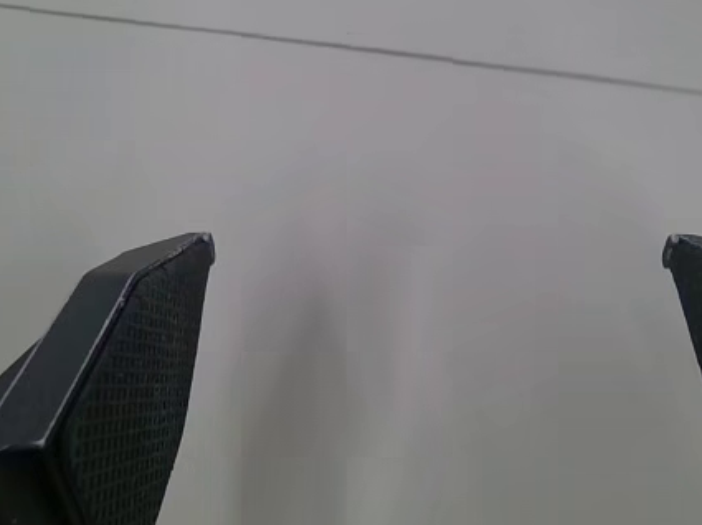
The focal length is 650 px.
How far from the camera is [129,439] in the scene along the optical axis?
0.226 ft

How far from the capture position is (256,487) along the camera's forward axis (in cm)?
12.3

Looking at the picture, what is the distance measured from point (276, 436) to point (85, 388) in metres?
0.073

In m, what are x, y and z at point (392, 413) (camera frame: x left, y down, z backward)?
(-0.008, 0.031, -0.137)

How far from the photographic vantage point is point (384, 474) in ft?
0.425

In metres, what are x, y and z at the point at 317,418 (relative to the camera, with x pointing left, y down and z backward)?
(0.007, 0.031, -0.134)

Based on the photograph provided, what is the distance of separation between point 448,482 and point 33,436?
0.301 feet

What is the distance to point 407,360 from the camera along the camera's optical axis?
0.473 feet

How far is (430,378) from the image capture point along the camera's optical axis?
143 millimetres

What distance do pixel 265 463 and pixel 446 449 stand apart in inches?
1.43

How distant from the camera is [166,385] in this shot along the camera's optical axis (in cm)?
7.9

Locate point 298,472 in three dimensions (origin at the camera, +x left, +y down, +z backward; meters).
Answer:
(0.010, 0.040, -0.127)

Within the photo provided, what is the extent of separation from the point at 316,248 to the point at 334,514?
2.38 inches

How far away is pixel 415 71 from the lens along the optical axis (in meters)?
0.210

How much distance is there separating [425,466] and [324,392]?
0.025 m

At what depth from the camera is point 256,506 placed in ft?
0.398

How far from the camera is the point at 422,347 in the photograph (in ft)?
0.481
